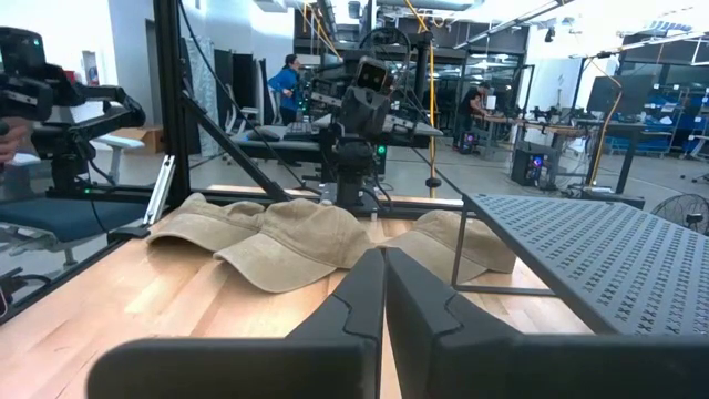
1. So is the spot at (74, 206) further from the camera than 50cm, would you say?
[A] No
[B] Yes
B
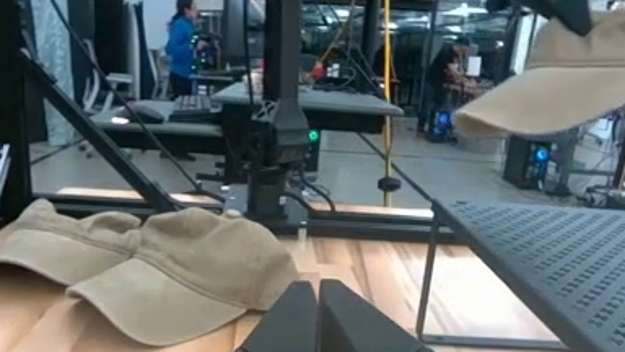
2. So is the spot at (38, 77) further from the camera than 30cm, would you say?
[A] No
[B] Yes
B
